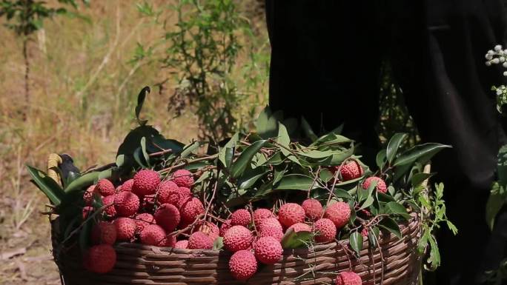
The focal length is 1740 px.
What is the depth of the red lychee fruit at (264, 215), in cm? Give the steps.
Edge pixels: (254, 222), (271, 211)
Actual size ≈ 2.5 cm
Size in the image = √((271 - 254)² + (222 - 211)²) = 20 px
Depth = focal length × actual size / size in the image = 1740 × 2.5 / 20 = 217.5 cm
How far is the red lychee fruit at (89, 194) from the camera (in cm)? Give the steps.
Edge pixels: (92, 185), (87, 204)
Actual size ≈ 2.5 cm
Size in the image = √((92 - 87)² + (204 - 185)²) = 20 px
Depth = focal length × actual size / size in the image = 1740 × 2.5 / 20 = 217.5 cm
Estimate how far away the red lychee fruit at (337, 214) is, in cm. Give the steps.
Edge pixels: (337, 201), (337, 228)
Actual size ≈ 3.3 cm
Size in the image = 228 - 201 = 27 px
Depth = focal length × actual size / size in the image = 1740 × 3.3 / 27 = 212.7 cm
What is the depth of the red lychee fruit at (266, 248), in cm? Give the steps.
Edge pixels: (254, 250), (283, 250)
Actual size ≈ 3.4 cm
Size in the image = 283 - 254 = 29 px
Depth = focal length × actual size / size in the image = 1740 × 3.4 / 29 = 204.0 cm
